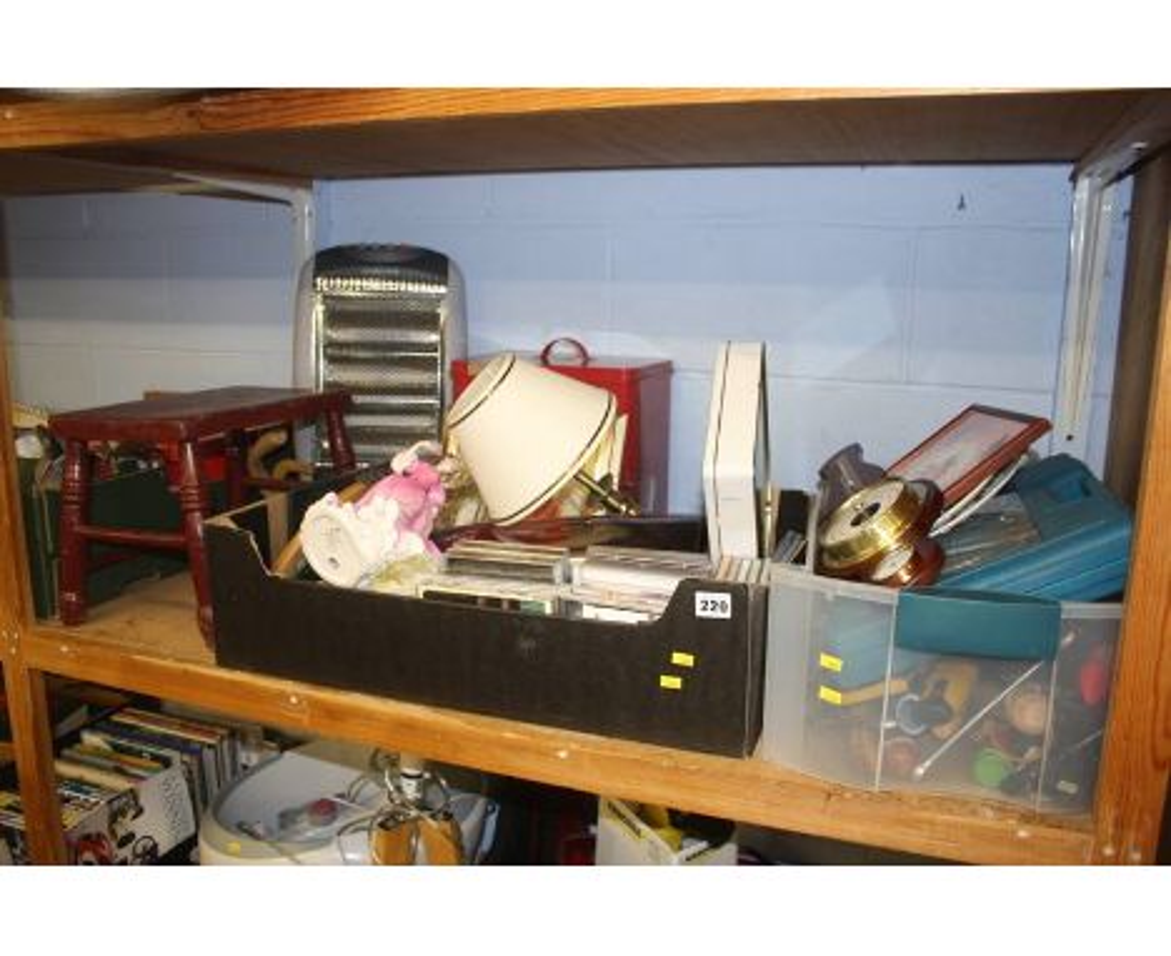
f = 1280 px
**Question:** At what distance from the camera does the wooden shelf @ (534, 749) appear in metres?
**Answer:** 1.29

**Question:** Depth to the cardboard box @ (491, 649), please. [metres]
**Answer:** 1.30

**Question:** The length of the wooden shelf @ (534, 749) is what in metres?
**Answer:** 1.09

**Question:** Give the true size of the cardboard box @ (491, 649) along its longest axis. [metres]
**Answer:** 0.57

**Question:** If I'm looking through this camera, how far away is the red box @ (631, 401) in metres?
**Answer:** 1.60

